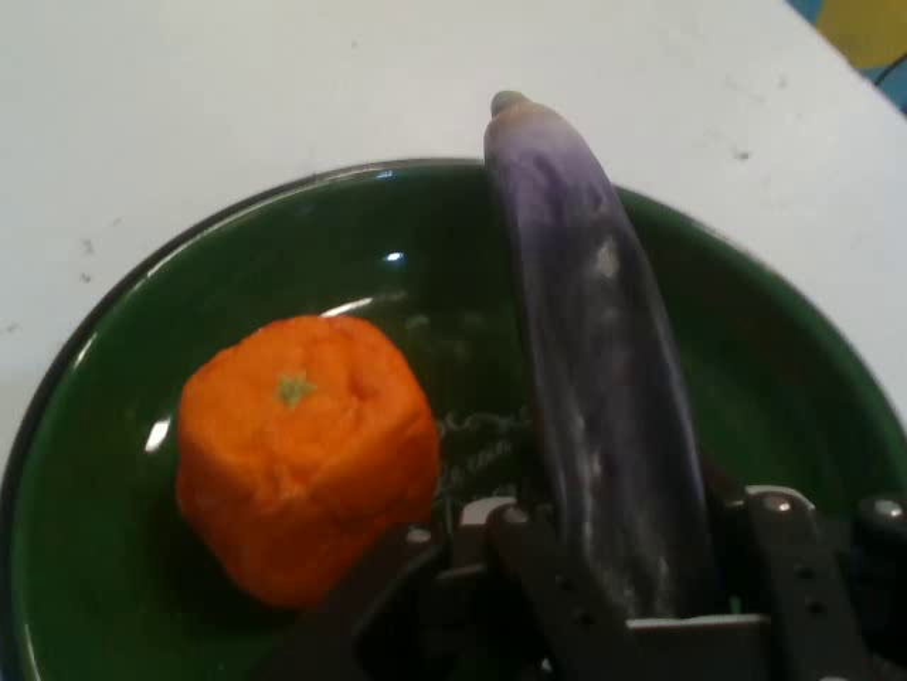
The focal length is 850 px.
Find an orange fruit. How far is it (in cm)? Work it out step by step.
Location: (305, 454)
Endpoints: (196, 531), (411, 369)
Span in pixels = √((411 − 196)² + (531 − 369)²) = 269 px
Physical span ≈ 6.4 cm
Depth = focal length × physical span ÷ span in pixels = 850 × 6.4 ÷ 269 = 20.2 cm
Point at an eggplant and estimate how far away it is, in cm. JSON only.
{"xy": [595, 399], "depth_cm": 16.3}
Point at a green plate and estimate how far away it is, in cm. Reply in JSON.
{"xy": [794, 327], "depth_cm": 25.0}
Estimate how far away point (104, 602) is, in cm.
19.7
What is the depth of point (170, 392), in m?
0.236
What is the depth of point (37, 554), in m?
0.189
